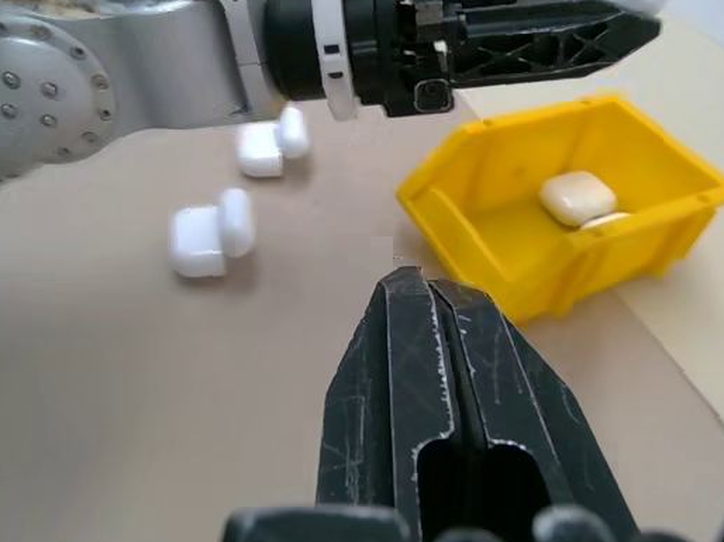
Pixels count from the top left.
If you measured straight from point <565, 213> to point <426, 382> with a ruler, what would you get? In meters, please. They're about 0.347 meters apart.
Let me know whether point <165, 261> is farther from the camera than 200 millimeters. Yes
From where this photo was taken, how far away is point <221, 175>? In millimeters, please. It's roughly 395 millimeters from the lens.
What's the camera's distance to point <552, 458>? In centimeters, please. It's roughly 5.8 centimeters from the lens.
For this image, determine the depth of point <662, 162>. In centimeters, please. Looks like 35.0 centimeters.
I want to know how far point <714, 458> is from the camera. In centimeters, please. 28.6 centimeters, roughly.
